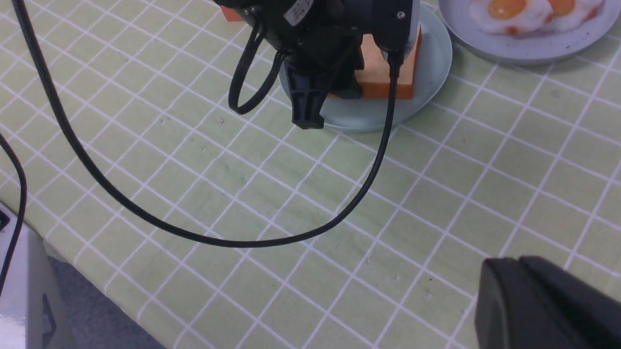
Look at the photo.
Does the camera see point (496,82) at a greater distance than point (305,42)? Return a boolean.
True
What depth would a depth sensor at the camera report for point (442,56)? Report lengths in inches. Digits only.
20
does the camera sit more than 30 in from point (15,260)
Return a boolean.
False
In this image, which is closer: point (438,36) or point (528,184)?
point (528,184)
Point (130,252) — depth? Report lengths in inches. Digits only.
19
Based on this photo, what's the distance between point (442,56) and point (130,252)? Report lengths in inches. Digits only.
15
